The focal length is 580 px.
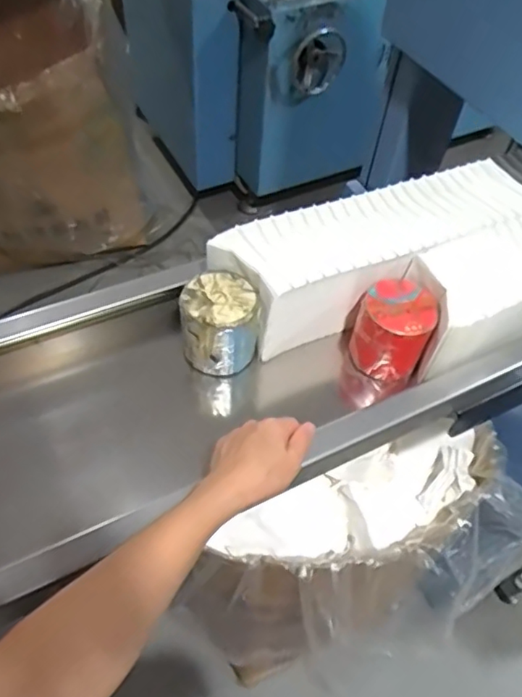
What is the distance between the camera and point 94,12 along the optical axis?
168.4cm

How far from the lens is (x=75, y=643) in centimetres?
39.1

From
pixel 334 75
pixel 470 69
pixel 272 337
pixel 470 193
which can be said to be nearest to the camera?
pixel 272 337

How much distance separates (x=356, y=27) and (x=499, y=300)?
4.523 feet

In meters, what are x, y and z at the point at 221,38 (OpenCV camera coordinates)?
(-0.114, -0.902, 1.702)

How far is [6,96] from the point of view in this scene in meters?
1.400

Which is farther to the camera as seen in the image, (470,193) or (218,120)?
(218,120)

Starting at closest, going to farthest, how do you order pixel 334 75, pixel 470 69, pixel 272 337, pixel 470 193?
pixel 272 337 → pixel 470 193 → pixel 470 69 → pixel 334 75

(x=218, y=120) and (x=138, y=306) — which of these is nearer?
(x=138, y=306)

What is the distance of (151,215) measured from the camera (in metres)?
2.025

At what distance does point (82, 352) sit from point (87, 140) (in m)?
1.004

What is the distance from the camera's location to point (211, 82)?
1.797 meters

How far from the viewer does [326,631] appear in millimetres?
769

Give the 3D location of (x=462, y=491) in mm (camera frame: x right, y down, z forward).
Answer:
(308, 218, 886)

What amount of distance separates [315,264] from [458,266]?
16.9 centimetres

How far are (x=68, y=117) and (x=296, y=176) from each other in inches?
35.73

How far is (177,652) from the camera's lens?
4.236 feet

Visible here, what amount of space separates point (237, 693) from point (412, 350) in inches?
39.11

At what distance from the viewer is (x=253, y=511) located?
2.788ft

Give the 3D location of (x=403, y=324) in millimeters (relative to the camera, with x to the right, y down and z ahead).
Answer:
(157, -26, 640)

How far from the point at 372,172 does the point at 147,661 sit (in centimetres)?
112.4

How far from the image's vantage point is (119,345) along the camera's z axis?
2.471ft

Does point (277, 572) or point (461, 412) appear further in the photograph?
point (277, 572)
